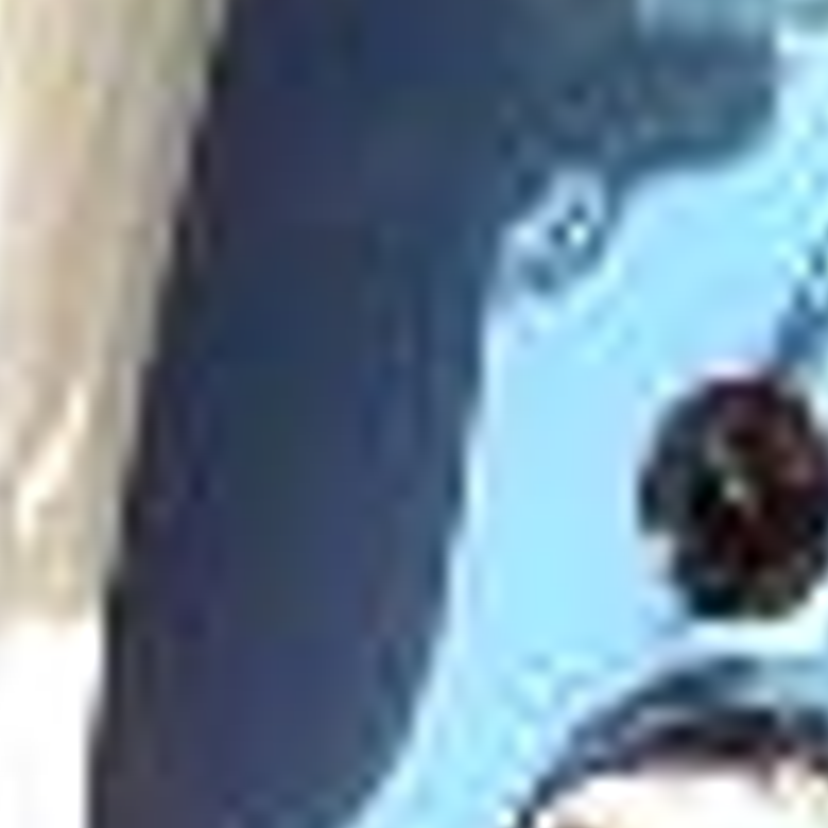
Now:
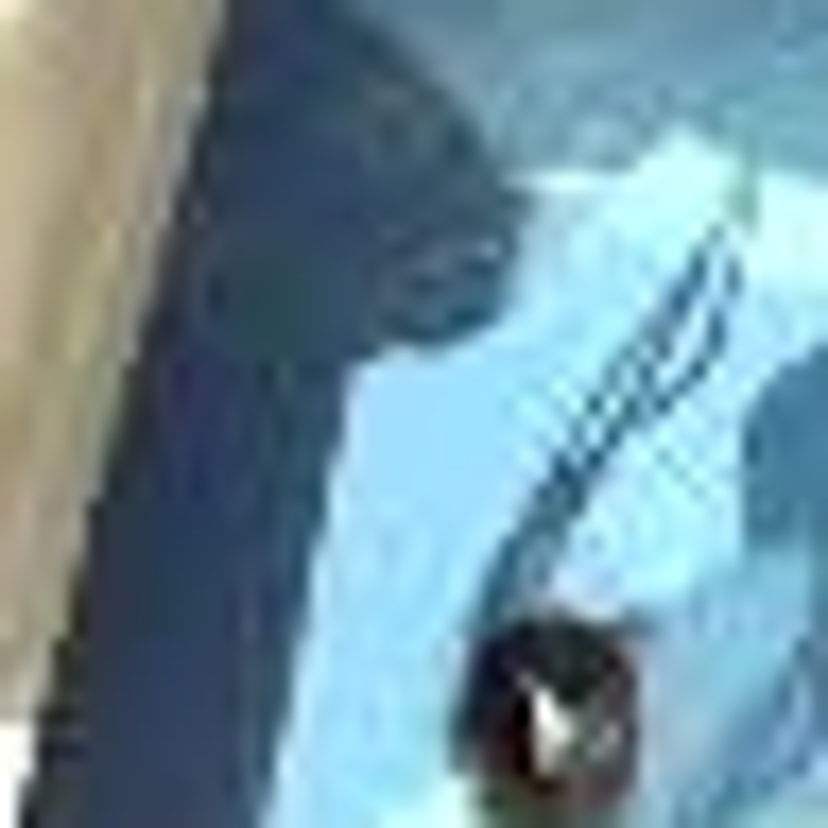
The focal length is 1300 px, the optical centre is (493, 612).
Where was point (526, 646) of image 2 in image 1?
[712, 409]
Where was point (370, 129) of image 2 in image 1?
out of view
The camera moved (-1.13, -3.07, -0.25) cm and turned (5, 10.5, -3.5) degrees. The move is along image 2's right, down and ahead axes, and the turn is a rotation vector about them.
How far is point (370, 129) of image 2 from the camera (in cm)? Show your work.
In image 1: out of view, so can't triangulate
Depth by eye ≈ 35.6 cm
